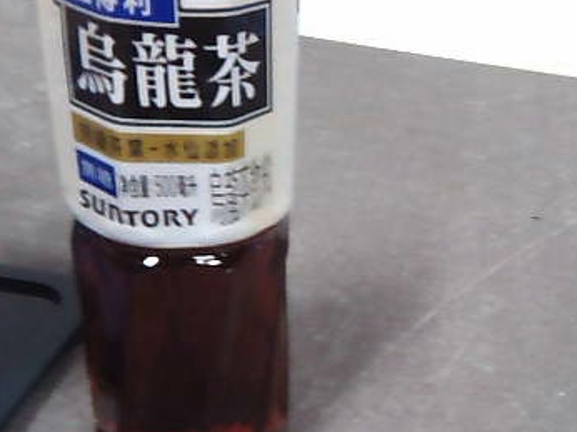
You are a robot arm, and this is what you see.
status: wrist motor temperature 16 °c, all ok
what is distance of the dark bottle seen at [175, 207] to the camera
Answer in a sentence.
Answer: Relative to the camera, the dark bottle seen at [175, 207] sits at a depth of 196 mm.
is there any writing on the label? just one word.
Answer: yes
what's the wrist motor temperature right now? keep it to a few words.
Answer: 16 °c
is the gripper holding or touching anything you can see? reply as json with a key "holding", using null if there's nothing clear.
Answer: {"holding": null}
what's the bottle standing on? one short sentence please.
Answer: the bottle is standing on a grey surface.
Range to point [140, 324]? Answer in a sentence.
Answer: Looking through the camera, point [140, 324] is about 215 mm away.
